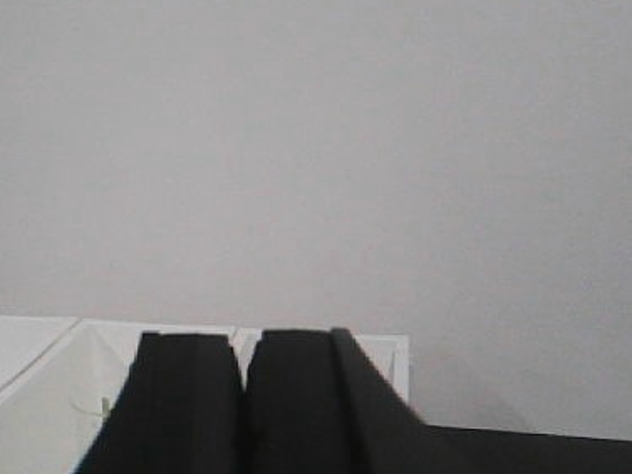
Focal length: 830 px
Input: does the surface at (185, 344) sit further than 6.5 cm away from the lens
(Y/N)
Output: Y
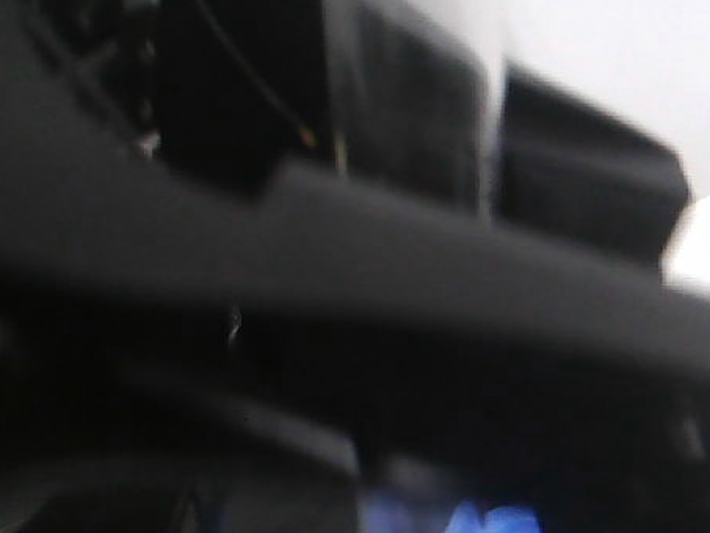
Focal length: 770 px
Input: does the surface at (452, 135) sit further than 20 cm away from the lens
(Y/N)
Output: N
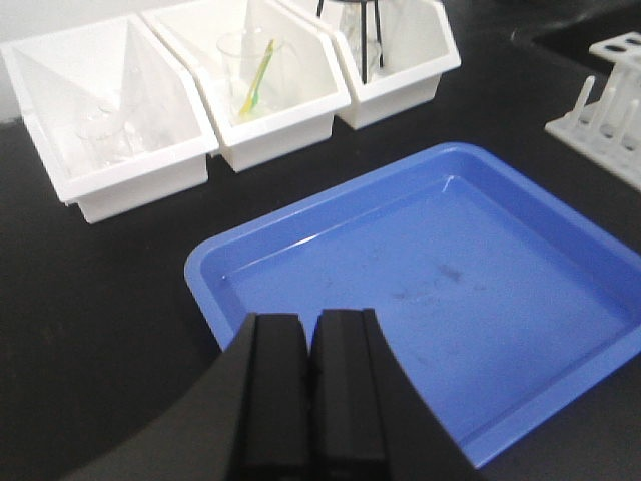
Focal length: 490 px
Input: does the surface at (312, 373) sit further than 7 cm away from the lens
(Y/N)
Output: Y
